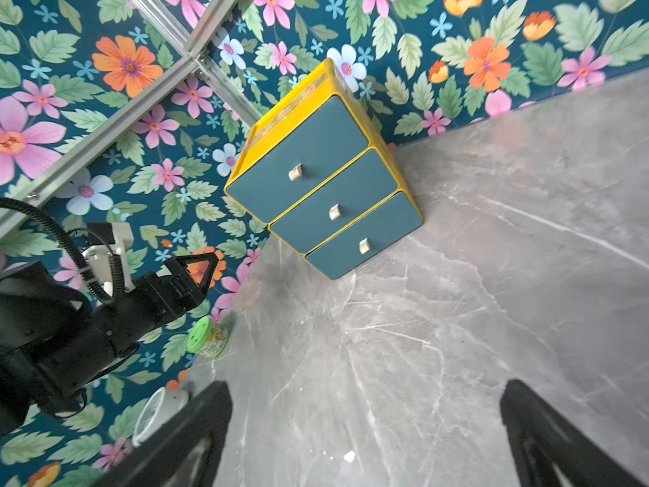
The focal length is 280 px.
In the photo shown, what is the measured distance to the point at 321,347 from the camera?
426mm

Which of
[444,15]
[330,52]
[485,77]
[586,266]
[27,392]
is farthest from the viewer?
[330,52]

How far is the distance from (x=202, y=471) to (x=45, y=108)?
0.765 m

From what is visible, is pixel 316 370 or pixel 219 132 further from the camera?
pixel 219 132

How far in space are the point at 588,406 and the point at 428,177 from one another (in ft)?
1.204

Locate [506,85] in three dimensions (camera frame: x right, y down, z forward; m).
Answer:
(0.300, -0.242, 0.422)

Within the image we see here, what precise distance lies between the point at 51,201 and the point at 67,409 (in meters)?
0.460

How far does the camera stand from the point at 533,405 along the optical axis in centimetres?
7.4

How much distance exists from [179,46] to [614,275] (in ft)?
2.980

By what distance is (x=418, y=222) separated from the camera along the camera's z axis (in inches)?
16.53

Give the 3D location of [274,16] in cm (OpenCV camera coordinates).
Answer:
(-9.3, -40.9, 54.5)

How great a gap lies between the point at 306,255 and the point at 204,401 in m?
0.368

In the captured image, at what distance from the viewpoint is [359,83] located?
56.5 centimetres

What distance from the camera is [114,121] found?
2.039 ft

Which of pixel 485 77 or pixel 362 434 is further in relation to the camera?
pixel 485 77

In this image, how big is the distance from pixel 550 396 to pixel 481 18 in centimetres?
45.9

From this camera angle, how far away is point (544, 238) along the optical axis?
0.287 metres

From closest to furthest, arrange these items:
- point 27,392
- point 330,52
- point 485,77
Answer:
1. point 27,392
2. point 485,77
3. point 330,52

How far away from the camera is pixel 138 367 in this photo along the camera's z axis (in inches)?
26.79

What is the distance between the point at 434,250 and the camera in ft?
1.254

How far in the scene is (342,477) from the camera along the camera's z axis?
0.298 metres

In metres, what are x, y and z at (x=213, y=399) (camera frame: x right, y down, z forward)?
(-0.034, 0.045, 0.093)

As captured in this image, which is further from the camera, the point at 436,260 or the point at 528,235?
the point at 436,260
